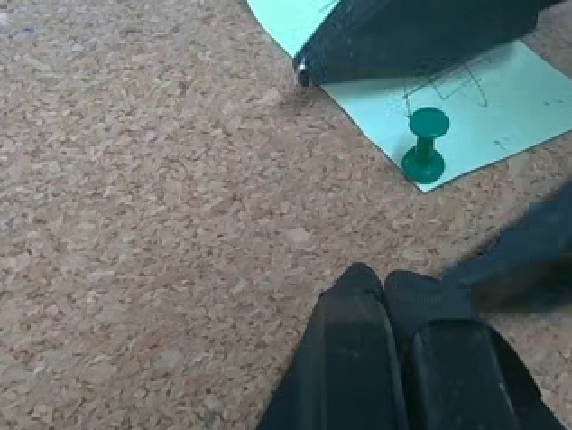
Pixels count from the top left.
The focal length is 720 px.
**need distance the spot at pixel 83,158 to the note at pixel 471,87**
77 millimeters

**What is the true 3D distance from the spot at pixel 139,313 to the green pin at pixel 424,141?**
54 millimeters

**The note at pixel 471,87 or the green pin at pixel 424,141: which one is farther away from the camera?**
The note

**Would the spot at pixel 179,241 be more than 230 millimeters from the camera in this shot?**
No

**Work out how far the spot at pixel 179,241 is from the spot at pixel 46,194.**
24 millimeters

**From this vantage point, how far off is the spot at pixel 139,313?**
104 millimeters

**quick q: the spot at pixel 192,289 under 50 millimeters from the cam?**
No

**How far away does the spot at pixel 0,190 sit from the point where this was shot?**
118 millimeters

